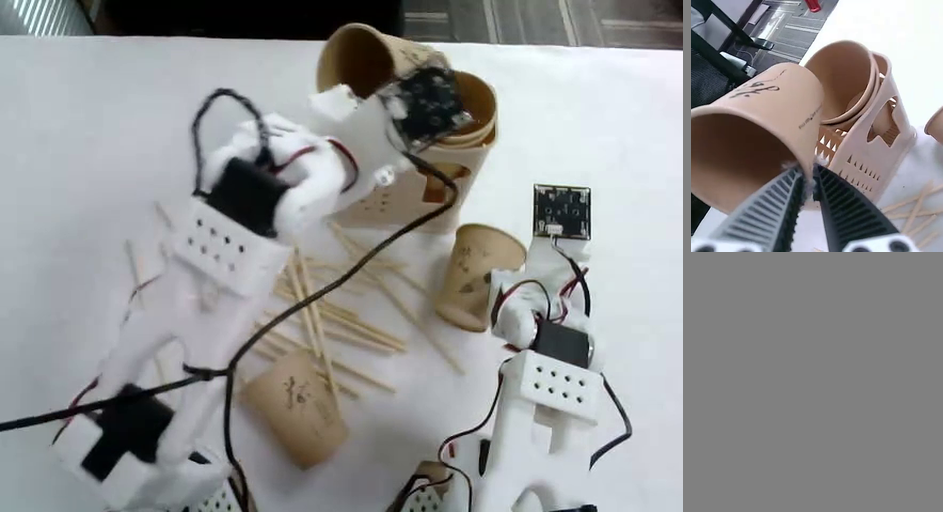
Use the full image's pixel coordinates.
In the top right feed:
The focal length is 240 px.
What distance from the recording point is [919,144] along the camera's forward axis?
0.281 m

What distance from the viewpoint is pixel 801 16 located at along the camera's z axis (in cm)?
160.3

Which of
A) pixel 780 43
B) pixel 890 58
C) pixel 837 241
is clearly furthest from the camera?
pixel 780 43

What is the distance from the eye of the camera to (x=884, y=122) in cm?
25.2

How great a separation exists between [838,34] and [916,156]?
0.219 m

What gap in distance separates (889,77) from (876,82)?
0.58 inches

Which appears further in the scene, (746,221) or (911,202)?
(911,202)

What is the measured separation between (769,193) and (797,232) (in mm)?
250

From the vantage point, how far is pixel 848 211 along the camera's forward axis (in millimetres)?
93

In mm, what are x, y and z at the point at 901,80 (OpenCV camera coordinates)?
(110, -59, 311)

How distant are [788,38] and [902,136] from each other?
4.856ft

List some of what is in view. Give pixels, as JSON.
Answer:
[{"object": "single basket", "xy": [879, 158]}, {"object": "nested cups", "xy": [842, 78]}, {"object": "paper cup", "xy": [743, 142]}]

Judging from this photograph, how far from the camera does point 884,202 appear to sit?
28.0 cm

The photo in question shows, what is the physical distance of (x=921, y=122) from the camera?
0.940ft

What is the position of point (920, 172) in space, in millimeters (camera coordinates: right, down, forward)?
(118, 53, 273)

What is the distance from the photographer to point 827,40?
380 millimetres

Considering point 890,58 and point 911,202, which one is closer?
point 911,202

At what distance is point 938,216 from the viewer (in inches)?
10.01
